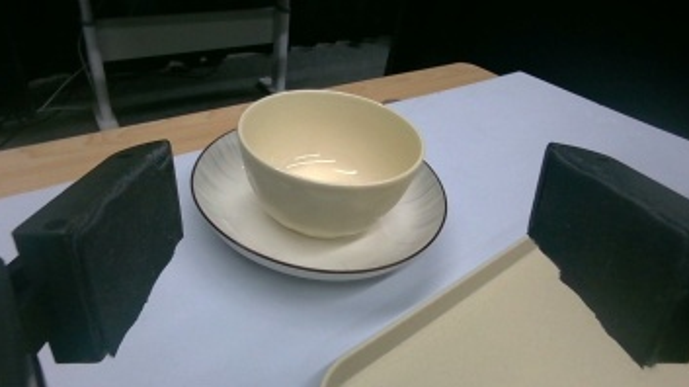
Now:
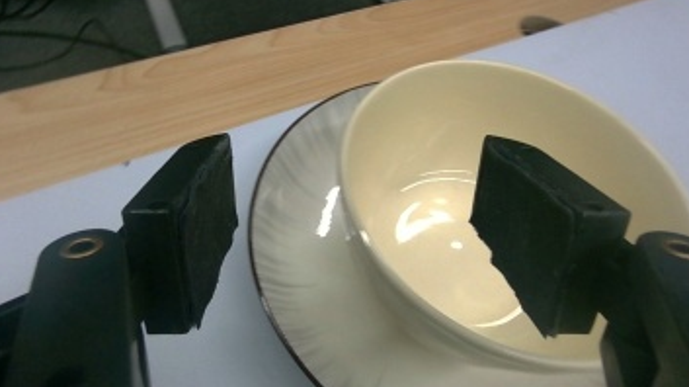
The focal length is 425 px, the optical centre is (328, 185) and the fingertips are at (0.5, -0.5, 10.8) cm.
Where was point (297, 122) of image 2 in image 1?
[220, 137]
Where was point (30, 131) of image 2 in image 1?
[36, 168]
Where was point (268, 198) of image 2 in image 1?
[202, 172]
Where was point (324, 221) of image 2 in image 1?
[238, 191]
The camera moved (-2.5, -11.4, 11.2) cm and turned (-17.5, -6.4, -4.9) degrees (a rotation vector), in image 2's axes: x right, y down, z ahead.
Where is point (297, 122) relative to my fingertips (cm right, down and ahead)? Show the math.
Match in image 1: (220, 137)
Lens distortion: small
With the camera's turn undone = (220, 137) rotated by (17.5, 6.4, 4.9) degrees = (273, -9)
Disparity in y = -9 − 122 = -131 px
Pixels from centre = -9 − 185 = -194 px
Depth = (focal length × move down − pixels from centre × move ahead) ÷ disparity = (425 × (-11.4) − (-194) × 11.2) ÷ (-131) = (-4845 − (-2172.8)) ÷ (-131) = -2672.2 ÷ (-131) = 20.4 cm
Right of the camera = (x − centre x) × depth ÷ focal length = (297 − 328) × 20.4 ÷ 425 = -1.5 cm
Down from the camera = (y − centre y) × depth ÷ focal length = (122 − 185) × 20.4 ÷ 425 = -3.0 cm
Offset = (right, down, depth) − fingertips = (-1.5, -3.0, 20.4) − (0.5, -0.5, 10.8) = (-2.0, -2.5, 9.6) cm
Between the fingers? no
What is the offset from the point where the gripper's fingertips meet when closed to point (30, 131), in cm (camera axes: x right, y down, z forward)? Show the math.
Match in image 1: (36, 168)
Lens distortion: small
With the camera's turn undone = (36, 168) rotated by (17.5, 6.4, 4.9) degrees = (93, 14)
Disparity in y = 14 − 131 = -117 px
Pixels from centre = 14 − 185 = -171 px
Depth = (focal length × move down − pixels from centre × move ahead) ÷ disparity = (425 × (-11.4) − (-171) × 11.2) ÷ (-117) = (-4845 − (-1915.2)) ÷ (-117) = -2929.8 ÷ (-117) = 25.0 cm
Right of the camera ≈ -17.7 cm
Down from the camera ≈ -3.2 cm
Offset = (right, down, depth) − fingertips = (-17.7, -3.2, 25.0) − (0.5, -0.5, 10.8) = (-18.2, -2.7, 14.2) cm
Between the fingers? no
